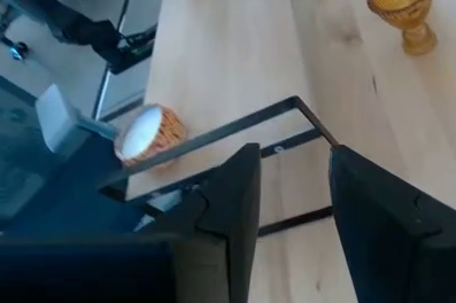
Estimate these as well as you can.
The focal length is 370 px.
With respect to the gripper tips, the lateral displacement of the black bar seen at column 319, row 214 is 4.9 cm to the right.
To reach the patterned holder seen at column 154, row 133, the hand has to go left.
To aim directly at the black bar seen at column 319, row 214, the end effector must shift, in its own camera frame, down.
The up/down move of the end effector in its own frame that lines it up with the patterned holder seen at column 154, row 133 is 8.6 cm down.
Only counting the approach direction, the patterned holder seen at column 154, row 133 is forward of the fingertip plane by 19.3 cm.
